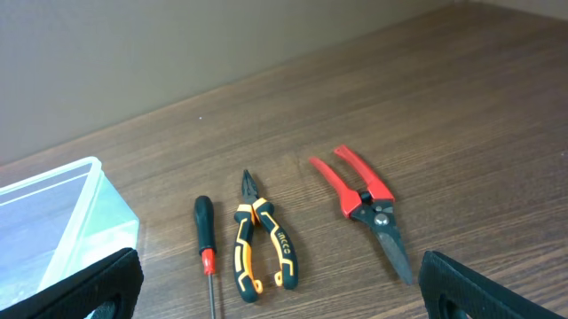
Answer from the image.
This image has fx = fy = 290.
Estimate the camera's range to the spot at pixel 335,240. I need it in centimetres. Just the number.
26.8
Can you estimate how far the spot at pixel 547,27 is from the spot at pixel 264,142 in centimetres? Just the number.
47.9
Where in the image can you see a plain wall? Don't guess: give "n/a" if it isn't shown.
177,44
